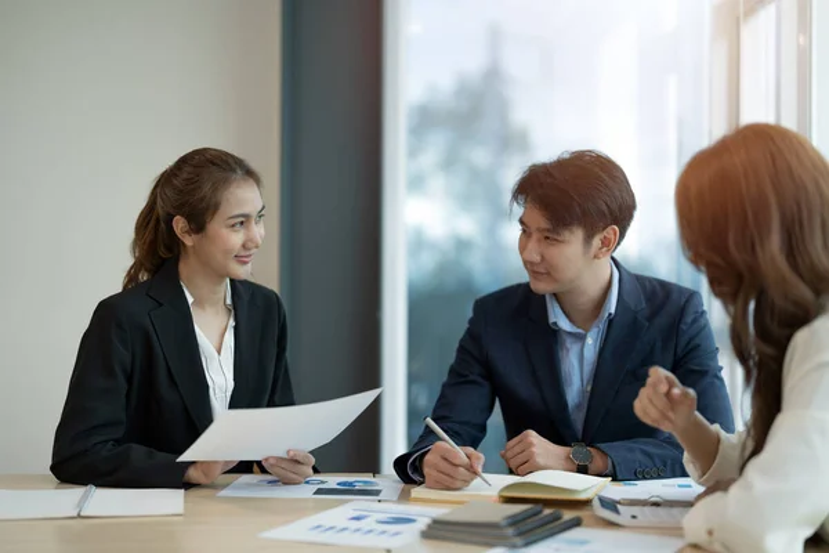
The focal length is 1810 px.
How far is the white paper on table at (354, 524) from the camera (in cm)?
255.8
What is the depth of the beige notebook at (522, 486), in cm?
270.6
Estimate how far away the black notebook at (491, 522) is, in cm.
246.6
